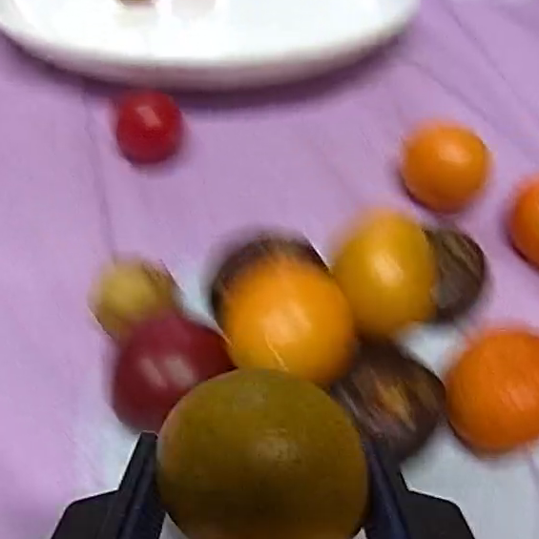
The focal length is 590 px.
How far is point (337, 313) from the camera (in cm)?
16.1
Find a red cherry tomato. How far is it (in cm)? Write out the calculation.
Pixel: (150, 124)
Opposite edges: (115, 127), (183, 127)
Size in the image = 183 − 115 = 68 px
True size ≈ 2.7 cm
Depth = focal length × true size / size in the image = 590 × 2.7 / 68 = 23.4 cm
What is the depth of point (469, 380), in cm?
17.4
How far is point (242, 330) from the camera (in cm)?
15.4
